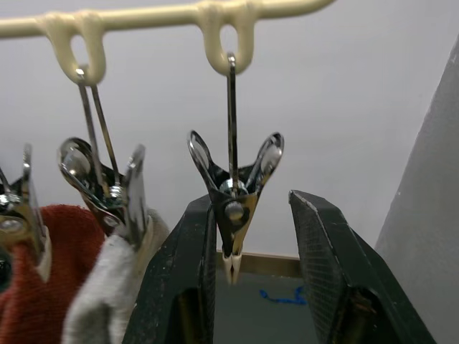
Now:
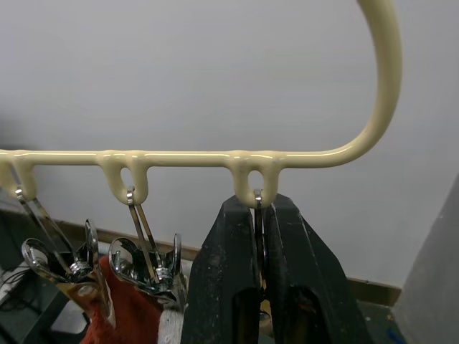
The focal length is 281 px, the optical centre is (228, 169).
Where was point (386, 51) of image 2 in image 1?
moved
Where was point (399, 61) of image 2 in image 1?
moved
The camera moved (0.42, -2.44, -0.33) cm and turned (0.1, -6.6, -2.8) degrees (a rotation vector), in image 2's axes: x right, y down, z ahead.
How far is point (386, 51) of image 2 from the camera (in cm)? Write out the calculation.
Match in image 1: it moved, so can't triangulate
Depth ≈ 6.7 cm
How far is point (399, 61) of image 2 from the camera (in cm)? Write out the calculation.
Match in image 1: it moved, so can't triangulate
Depth ≈ 6.8 cm
